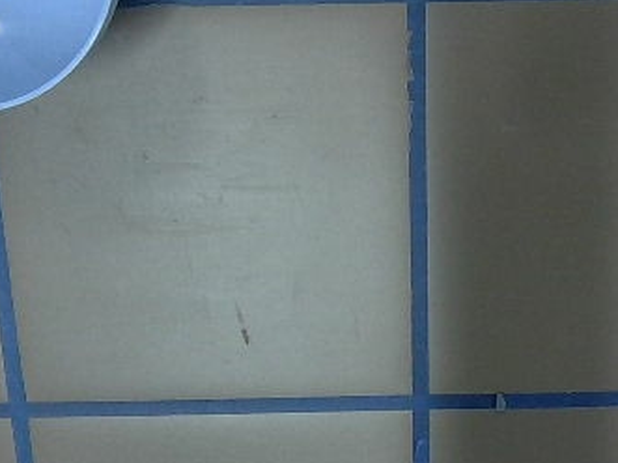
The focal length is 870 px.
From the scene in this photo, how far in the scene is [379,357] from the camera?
53.6cm

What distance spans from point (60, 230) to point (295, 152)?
146 millimetres

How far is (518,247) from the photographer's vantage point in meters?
0.504

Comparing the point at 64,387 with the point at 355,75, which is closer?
the point at 355,75

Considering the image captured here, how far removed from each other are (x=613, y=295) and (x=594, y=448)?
106 mm

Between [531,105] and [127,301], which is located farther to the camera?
[127,301]

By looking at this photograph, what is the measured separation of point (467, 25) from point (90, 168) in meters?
0.228

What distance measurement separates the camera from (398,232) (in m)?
0.508

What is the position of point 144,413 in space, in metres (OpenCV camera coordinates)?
(-0.101, 0.113, 0.564)

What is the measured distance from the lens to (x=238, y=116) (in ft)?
1.628

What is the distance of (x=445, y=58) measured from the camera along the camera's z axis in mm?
473

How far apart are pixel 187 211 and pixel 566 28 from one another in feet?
0.782

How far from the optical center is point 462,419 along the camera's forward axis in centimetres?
54.5

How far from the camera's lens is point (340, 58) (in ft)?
1.572

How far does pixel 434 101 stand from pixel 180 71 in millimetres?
141

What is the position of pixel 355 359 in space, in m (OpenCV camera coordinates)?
(0.029, 0.078, 0.538)

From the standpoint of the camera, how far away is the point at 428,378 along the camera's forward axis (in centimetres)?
53.7

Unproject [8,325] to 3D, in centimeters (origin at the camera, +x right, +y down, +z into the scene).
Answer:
(-18.0, 5.7, 55.4)

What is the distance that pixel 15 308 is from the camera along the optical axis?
1.805 ft

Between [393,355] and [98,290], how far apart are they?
0.593 feet

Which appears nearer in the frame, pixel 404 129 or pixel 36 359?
pixel 404 129
